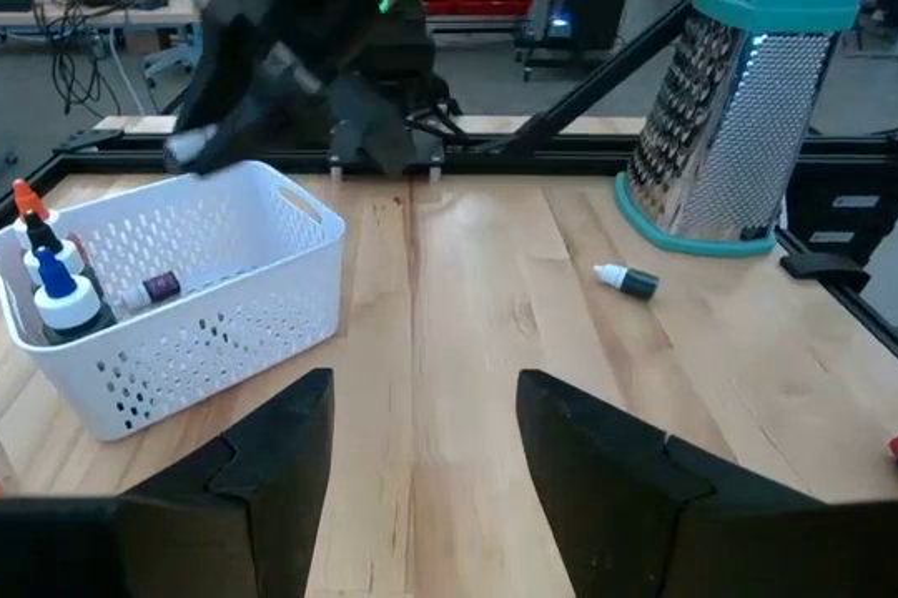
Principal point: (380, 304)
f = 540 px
> Give the coordinates of the small vial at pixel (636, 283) relative to where the fingertips meet when the gripper is closed, in cm, camera axes x right, y down, z forward.
18.7, -3.5, 30.4
> In the camera frame (x right, y down, z forward), what are the coordinates of the blue-capped bottle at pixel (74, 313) if the origin is placed at the point where the gripper's fingertips meet? Use cm.
-16.2, -1.4, 15.6
